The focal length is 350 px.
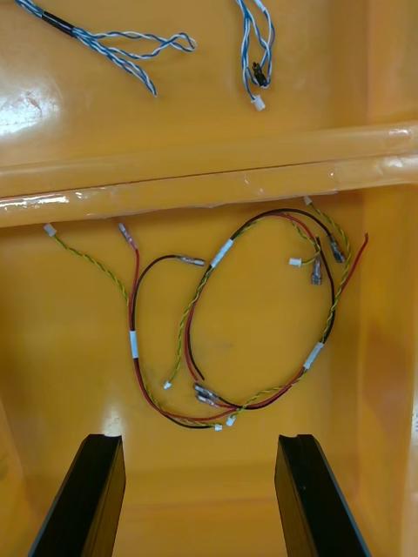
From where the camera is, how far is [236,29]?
0.21 m

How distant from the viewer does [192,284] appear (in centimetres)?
25.9

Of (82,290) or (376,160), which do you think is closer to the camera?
(376,160)

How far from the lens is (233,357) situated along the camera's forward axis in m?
0.27

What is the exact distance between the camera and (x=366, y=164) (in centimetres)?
17.4

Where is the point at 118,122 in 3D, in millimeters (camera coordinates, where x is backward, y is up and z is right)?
(-229, 104, -55)

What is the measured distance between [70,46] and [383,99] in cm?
19.9

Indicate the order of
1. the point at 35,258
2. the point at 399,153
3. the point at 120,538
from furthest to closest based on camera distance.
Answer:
1. the point at 120,538
2. the point at 35,258
3. the point at 399,153

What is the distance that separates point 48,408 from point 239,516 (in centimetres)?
19.4

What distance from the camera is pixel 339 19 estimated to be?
212 mm

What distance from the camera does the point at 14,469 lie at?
0.30 metres

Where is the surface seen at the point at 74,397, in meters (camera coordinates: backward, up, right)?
(-0.286, -0.100, -0.106)

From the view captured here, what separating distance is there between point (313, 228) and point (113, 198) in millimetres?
143

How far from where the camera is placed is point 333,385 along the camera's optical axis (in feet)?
0.92

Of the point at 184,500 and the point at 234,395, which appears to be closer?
the point at 234,395

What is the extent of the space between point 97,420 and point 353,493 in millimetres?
235

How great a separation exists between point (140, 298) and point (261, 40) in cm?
19.1

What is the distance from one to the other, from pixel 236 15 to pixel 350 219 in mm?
152

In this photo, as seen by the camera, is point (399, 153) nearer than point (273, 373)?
Yes

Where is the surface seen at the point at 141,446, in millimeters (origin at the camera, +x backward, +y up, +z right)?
(-298, -147, -52)

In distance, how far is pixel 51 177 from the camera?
17.9 centimetres

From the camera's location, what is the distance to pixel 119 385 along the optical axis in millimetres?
282

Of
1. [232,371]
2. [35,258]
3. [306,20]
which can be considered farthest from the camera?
[232,371]
